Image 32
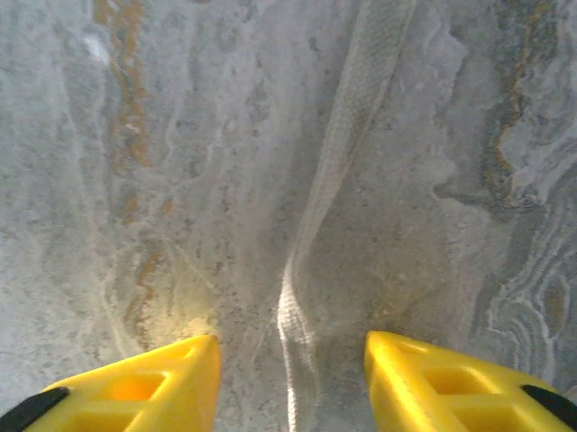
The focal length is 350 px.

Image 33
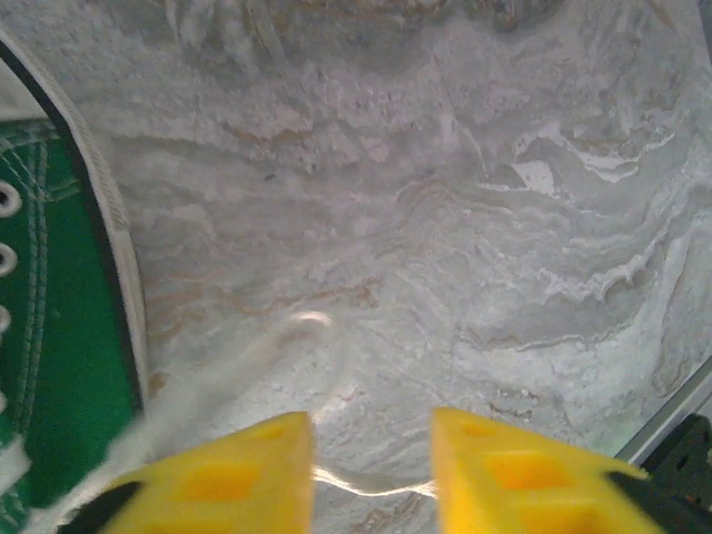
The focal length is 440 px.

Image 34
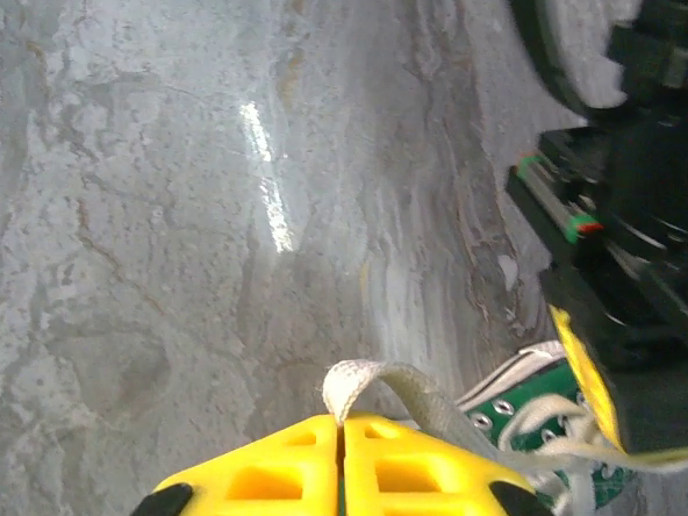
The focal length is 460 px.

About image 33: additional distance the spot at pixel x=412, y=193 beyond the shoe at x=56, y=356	3.6 inches
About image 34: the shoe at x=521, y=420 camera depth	7.6 inches
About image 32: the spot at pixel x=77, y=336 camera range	4.0 inches
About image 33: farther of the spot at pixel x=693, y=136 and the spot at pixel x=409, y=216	the spot at pixel x=693, y=136
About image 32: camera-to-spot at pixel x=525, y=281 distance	3.2 inches
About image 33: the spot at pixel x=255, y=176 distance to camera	7.4 inches
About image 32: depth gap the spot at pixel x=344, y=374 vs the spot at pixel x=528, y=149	1.0 inches
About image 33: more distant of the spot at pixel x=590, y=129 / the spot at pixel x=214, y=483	the spot at pixel x=590, y=129
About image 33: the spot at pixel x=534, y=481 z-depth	2.8 inches
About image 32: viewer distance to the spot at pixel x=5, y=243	3.6 inches
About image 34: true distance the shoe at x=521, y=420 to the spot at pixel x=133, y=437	6.0 inches
